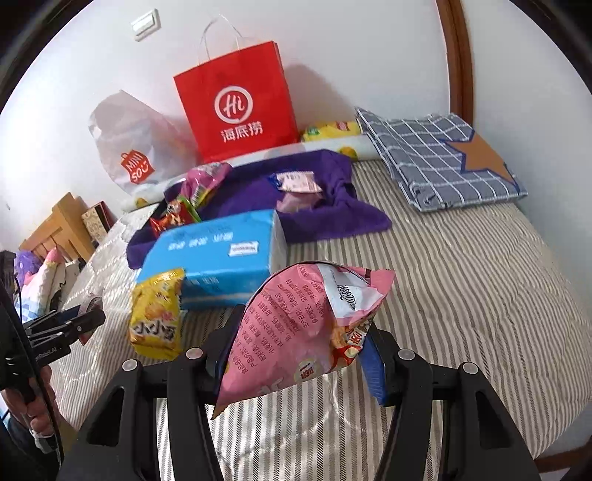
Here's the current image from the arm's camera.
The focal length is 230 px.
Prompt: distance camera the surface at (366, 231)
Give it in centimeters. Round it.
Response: The camera is 27 centimeters from the surface at (366, 231).

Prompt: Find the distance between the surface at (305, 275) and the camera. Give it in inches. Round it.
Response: 4 inches from the camera.

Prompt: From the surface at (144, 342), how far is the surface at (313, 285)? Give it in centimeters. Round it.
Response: I'd say 15 centimeters.

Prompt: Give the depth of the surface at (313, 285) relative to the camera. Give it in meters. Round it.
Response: Looks like 0.09 meters.

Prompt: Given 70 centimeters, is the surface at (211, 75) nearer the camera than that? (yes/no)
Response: Yes

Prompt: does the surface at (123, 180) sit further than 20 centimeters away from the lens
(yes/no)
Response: Yes

